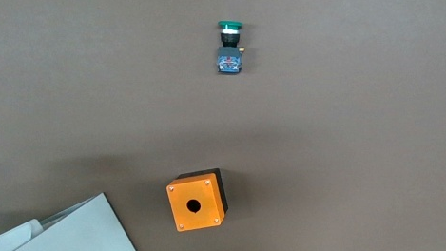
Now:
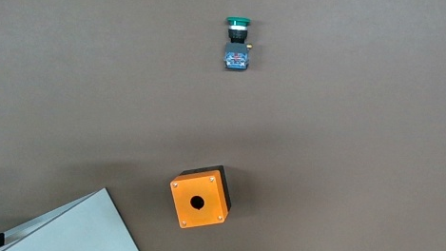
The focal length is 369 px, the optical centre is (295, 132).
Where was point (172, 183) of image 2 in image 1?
[168, 187]
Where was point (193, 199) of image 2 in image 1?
[189, 202]
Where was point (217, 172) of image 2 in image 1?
[213, 175]
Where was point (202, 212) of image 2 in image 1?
[198, 215]
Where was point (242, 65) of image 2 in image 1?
[235, 68]
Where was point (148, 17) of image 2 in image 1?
[141, 23]
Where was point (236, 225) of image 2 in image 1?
[233, 227]
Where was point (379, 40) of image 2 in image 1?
[372, 40]
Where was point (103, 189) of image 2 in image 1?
[101, 194]
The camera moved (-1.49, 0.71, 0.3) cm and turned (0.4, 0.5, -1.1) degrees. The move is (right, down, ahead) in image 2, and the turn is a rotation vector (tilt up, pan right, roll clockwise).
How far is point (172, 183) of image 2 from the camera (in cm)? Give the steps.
Match in image 1: (168, 187)
Lens distortion: small
Without the rotation = (168, 187) rotated by (-0.4, -0.5, 1.1) degrees = (163, 187)
Parallax in x = 163 - 172 = -9 px, too small to triangulate
Depth: about 56.8 cm
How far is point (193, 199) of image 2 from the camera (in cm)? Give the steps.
Match in image 1: (189, 202)
Lens distortion: small
Without the rotation = (189, 202) rotated by (-0.4, -0.5, 1.1) degrees = (184, 203)
Parallax in x = 184 - 193 = -9 px, too small to triangulate
Depth: about 57.6 cm
